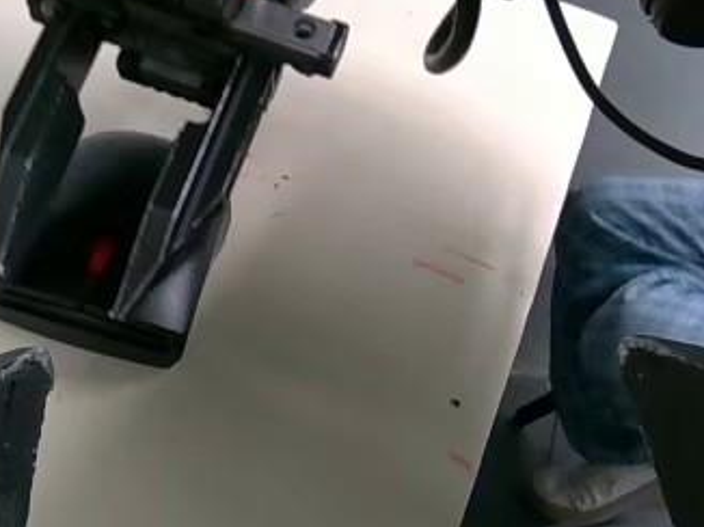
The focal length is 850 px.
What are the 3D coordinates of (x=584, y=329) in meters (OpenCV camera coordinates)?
(0.266, 0.077, 1.010)

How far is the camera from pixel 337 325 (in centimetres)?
28.5

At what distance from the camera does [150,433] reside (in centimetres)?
21.7

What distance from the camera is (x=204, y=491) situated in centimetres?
20.9

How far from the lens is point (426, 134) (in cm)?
43.7

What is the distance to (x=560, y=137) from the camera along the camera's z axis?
19.03 inches

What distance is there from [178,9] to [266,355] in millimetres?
104

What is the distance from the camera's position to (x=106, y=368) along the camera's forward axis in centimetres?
23.0

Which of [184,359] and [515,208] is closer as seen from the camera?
[184,359]

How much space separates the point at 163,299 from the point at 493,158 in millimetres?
247

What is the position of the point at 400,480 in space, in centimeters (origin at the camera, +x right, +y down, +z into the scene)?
(1.3, 6.0, 23.5)

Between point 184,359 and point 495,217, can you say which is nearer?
point 184,359

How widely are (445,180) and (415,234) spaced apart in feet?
0.189

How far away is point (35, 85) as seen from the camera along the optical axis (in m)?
0.225

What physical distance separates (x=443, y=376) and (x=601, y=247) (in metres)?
0.768

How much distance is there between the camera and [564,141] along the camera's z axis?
1.573 feet

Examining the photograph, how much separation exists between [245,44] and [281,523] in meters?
0.123

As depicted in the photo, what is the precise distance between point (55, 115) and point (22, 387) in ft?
0.516

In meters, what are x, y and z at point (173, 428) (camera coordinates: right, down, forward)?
(-0.048, 0.044, 0.221)

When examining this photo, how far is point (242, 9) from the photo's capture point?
0.215m

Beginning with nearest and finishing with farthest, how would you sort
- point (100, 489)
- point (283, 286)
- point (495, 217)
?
point (100, 489) → point (283, 286) → point (495, 217)

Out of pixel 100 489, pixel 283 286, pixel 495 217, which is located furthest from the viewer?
pixel 495 217
